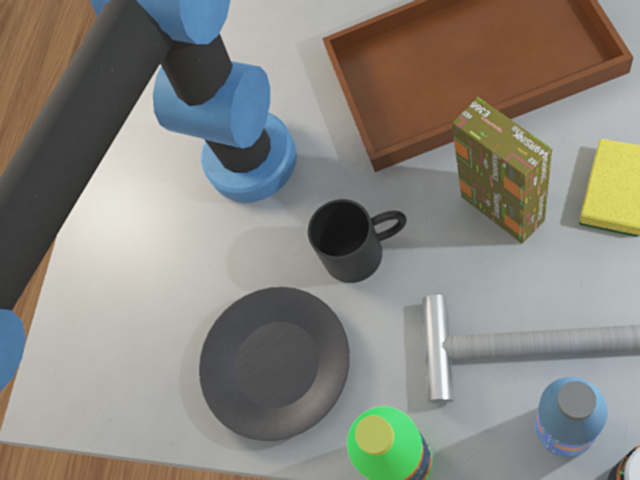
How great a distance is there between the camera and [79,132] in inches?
25.66

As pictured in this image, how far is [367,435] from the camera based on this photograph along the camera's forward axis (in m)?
0.609

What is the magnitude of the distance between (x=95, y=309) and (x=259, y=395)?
0.244 m

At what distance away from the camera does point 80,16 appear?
213.3cm

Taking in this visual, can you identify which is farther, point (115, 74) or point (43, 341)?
point (43, 341)

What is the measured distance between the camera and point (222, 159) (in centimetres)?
87.9

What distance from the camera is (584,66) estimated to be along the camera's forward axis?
888 mm

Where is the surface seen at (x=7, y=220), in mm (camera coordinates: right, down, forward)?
(-270, -17, 647)

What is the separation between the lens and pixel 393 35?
96.9 cm

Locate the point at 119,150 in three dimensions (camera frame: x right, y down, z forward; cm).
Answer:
(-26.8, -12.0, 100.1)

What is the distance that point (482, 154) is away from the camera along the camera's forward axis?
71.7 centimetres

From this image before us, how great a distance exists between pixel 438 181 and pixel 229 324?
29.3cm

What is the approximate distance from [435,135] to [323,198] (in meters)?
0.152

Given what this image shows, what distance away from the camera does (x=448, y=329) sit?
2.589ft

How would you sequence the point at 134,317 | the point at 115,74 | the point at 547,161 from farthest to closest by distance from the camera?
the point at 134,317
the point at 547,161
the point at 115,74

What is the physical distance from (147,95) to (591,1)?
58.2 cm

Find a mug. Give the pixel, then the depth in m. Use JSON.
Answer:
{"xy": [348, 234], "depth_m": 0.872}

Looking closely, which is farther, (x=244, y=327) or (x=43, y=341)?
(x=43, y=341)

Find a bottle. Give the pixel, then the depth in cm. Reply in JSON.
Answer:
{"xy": [570, 416], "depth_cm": 60.7}
